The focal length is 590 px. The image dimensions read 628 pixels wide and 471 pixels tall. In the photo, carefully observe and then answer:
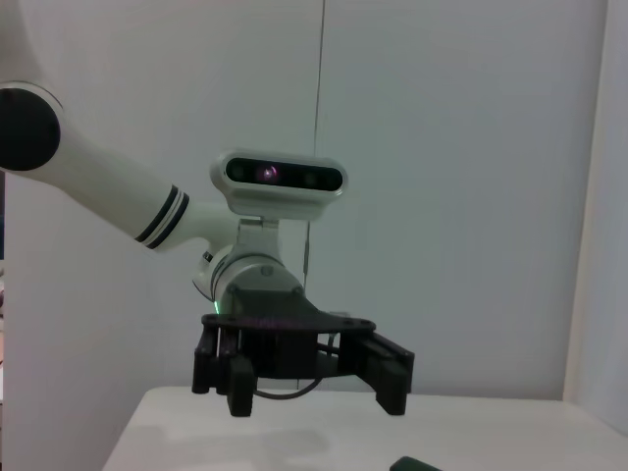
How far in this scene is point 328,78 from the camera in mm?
691

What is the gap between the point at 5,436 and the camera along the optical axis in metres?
0.70

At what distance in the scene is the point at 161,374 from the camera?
71.8 centimetres

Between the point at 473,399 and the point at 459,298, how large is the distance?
124 millimetres

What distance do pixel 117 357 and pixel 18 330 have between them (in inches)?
4.53

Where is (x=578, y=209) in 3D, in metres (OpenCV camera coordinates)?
(0.319, -0.034, 0.742)

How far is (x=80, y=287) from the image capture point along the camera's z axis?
0.70 meters

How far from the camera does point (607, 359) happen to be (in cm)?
69.0

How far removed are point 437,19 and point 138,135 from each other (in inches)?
14.56

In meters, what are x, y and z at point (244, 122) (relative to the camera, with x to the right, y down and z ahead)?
(-0.088, -0.134, 0.691)

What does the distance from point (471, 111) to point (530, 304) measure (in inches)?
9.90

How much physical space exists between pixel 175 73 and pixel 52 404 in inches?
16.27

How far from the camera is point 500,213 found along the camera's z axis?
732 millimetres

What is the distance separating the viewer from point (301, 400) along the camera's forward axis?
68.0 centimetres

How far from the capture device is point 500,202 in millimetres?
731

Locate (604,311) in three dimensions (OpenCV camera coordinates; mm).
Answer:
(332, 87, 700)

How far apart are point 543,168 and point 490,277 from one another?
148mm

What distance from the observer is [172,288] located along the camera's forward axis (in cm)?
70.9
